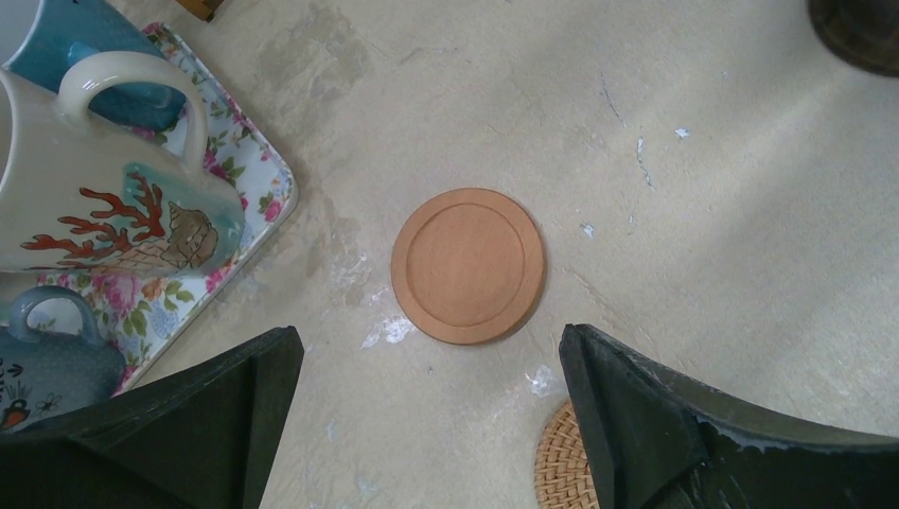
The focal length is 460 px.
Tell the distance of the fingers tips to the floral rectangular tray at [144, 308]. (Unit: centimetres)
28.1 centimetres
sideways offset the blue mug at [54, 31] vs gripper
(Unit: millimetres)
214 millimetres left
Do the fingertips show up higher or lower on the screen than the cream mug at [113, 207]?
lower
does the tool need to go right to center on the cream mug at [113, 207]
no
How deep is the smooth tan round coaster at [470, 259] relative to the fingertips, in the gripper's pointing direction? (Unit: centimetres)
9.4 centimetres
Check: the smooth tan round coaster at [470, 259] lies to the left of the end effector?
no
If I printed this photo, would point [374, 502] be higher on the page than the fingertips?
no
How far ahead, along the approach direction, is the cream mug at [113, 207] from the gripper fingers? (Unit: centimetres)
8.5 centimetres
